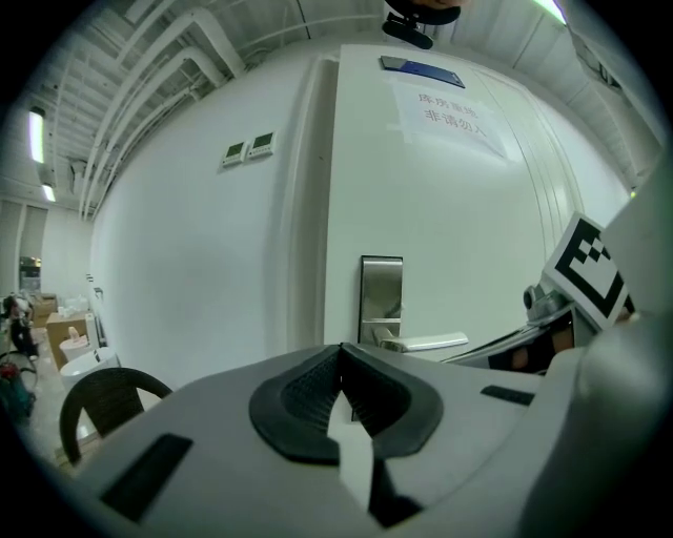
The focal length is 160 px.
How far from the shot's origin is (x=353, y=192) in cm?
26.7

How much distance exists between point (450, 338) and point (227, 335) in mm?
506

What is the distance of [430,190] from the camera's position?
0.258 meters

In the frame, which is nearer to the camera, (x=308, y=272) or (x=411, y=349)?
(x=411, y=349)

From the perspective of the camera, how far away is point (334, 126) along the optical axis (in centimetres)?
27.5

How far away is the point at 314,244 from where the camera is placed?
32.9 cm

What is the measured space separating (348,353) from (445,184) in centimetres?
34.1

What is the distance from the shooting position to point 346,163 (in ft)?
0.885

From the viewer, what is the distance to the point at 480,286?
0.809 feet

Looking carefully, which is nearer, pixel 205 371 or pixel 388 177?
pixel 388 177

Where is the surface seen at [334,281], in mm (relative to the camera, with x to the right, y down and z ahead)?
(-5, 22, 263)

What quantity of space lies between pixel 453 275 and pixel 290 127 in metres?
0.564

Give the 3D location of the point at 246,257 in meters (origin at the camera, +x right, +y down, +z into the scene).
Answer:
(-0.230, -0.024, 0.367)

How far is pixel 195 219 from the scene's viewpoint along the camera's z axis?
409 mm

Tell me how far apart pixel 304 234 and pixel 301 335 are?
21.7 centimetres

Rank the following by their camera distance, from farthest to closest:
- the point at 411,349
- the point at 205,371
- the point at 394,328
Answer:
1. the point at 205,371
2. the point at 394,328
3. the point at 411,349

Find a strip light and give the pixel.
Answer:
(38, 135)

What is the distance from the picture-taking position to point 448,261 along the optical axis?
0.828 ft
